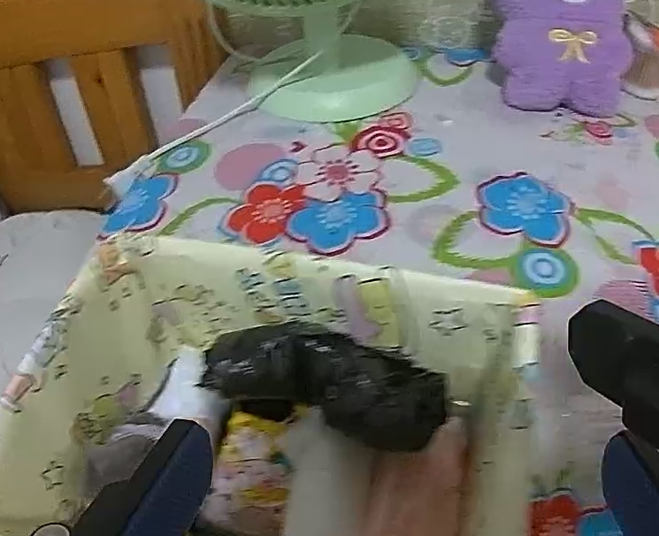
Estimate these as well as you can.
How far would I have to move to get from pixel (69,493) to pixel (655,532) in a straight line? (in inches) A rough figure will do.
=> Around 9 in.
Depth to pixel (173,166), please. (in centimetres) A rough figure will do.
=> Pixel (173,166) sits about 46 cm away.
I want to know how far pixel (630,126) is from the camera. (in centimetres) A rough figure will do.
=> Its depth is about 46 cm.
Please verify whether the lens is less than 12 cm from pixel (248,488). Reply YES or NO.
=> NO
